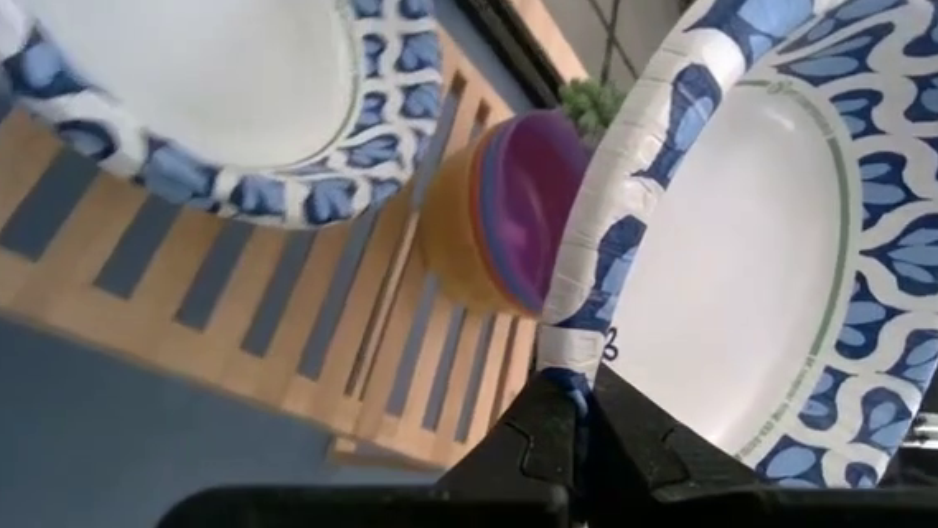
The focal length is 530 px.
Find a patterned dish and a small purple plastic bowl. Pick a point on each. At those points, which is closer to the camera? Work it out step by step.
Patterned dish: at (305, 187), depth: about 19.4 cm
Small purple plastic bowl: at (536, 154), depth: about 33.2 cm
Comparison: 19.4 < 33.2
Closer to the camera: patterned dish
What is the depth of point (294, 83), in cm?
23.0
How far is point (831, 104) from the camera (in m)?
0.153
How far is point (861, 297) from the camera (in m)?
0.177
